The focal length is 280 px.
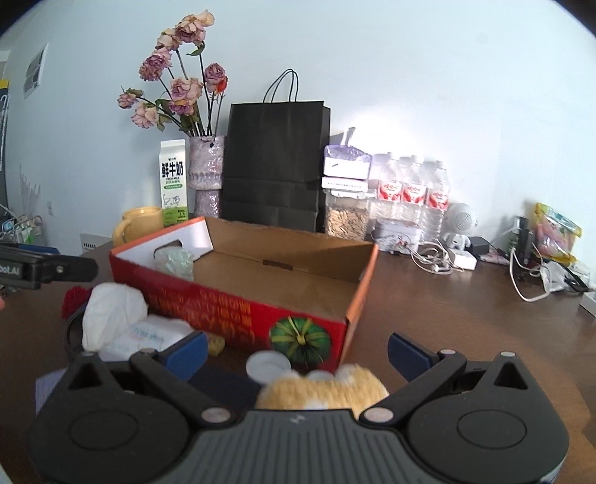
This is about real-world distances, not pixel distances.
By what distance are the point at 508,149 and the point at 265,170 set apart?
2.163 ft

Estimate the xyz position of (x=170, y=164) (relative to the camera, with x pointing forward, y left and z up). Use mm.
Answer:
(639, 335, 275)

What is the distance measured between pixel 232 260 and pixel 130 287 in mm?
227

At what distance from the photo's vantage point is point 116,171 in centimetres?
91.3

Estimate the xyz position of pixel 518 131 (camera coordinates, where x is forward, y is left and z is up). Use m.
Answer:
(0.504, -0.598, 0.373)

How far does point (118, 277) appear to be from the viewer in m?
0.32

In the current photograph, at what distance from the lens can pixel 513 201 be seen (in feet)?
1.91

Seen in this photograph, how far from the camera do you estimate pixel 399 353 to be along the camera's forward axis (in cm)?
11.7

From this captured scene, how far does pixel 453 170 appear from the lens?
2.000 ft

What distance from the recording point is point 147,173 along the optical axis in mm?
871

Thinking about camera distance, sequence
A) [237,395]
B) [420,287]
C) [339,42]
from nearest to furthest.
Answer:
[237,395] < [420,287] < [339,42]

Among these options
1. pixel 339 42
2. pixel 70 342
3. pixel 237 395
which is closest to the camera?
pixel 237 395

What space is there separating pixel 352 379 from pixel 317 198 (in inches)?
19.88

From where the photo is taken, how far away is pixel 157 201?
899mm

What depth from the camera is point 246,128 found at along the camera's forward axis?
62.2 cm

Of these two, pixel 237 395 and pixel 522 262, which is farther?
pixel 522 262

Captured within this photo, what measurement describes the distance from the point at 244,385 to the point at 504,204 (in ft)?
2.53

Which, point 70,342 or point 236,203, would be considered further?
point 236,203

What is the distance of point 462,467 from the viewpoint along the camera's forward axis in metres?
0.04

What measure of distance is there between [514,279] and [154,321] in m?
0.70

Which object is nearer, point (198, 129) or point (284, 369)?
point (284, 369)

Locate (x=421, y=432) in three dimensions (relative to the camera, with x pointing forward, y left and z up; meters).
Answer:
(0.047, -0.026, -0.035)

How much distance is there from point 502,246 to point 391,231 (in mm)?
362
